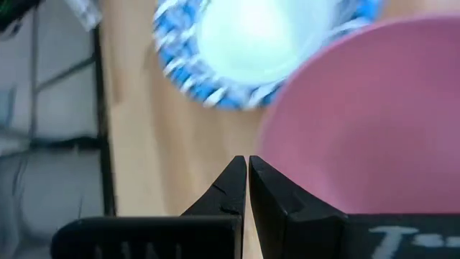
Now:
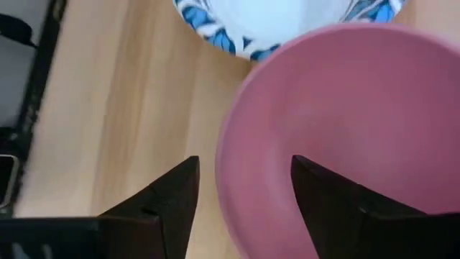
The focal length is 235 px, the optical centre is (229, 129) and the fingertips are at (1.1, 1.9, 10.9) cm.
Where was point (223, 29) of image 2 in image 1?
[229, 90]
